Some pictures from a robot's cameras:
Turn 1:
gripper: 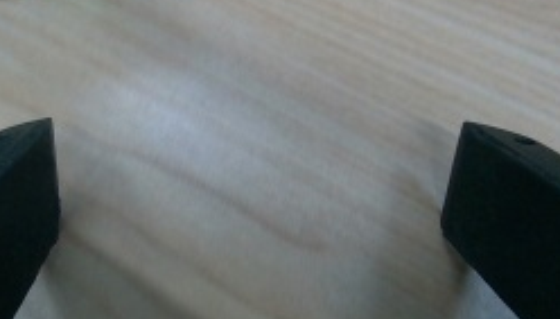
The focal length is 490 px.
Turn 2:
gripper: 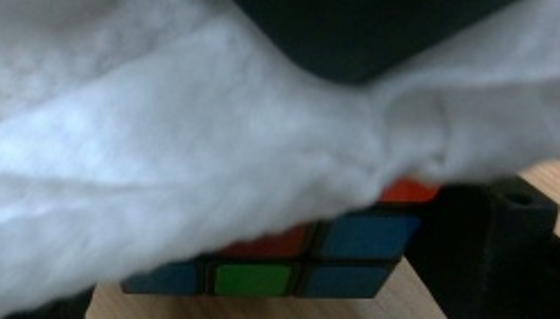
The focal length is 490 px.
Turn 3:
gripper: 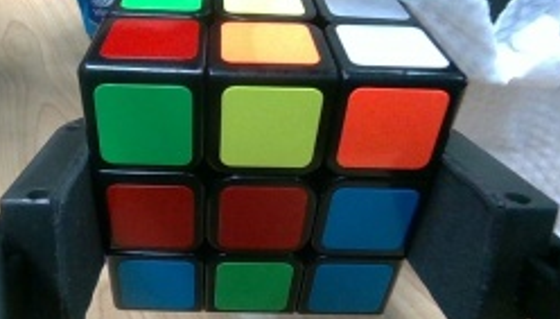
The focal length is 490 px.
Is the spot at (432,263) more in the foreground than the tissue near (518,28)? yes
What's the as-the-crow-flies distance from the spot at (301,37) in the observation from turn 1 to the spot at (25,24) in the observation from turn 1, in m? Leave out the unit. 0.069
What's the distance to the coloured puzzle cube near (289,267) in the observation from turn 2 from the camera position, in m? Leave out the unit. 0.102
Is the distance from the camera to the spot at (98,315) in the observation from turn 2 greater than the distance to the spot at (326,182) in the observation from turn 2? yes
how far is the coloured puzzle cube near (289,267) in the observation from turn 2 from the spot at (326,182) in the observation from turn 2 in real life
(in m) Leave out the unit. 0.057
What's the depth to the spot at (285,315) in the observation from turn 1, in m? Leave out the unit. 0.096
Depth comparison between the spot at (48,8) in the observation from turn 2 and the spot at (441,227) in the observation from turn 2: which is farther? spot at (441,227) in the observation from turn 2
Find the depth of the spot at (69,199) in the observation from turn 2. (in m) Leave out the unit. 0.042
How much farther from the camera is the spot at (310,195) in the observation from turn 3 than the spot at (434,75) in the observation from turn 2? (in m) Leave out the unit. 0.039
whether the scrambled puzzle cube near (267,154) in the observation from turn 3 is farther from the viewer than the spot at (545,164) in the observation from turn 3 no
